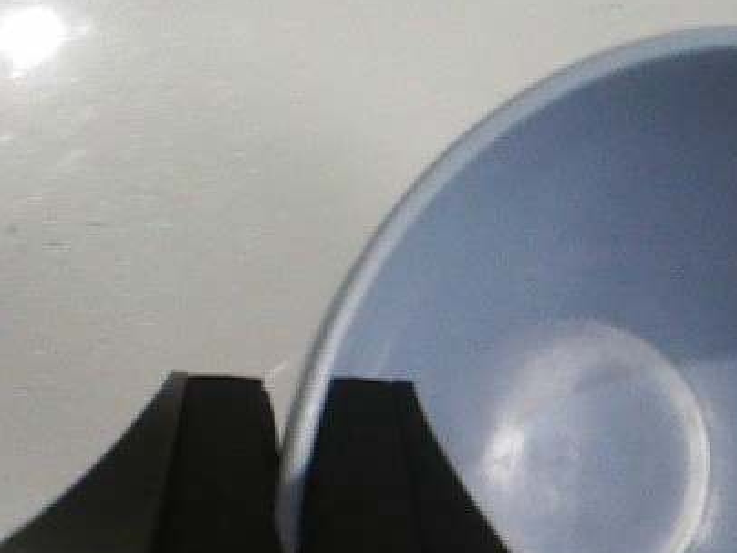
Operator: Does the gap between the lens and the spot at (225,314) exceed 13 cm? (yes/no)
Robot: Yes
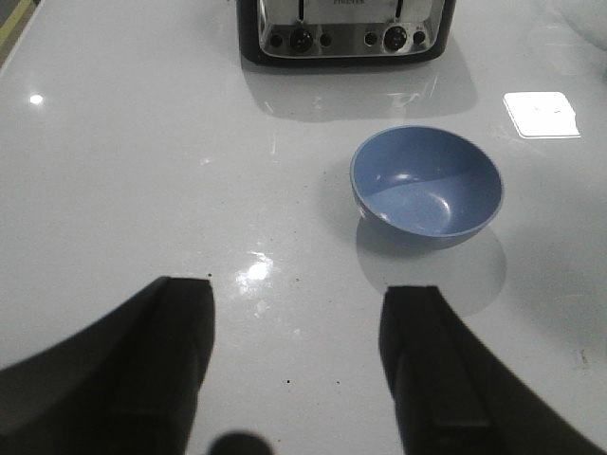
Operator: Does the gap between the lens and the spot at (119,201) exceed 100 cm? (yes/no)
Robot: No
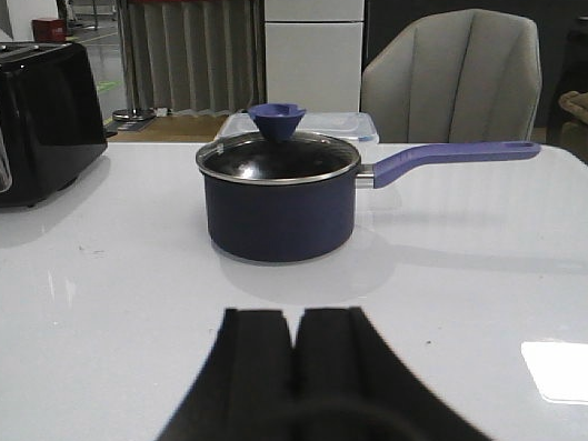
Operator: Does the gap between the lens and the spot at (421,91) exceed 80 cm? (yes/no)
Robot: Yes
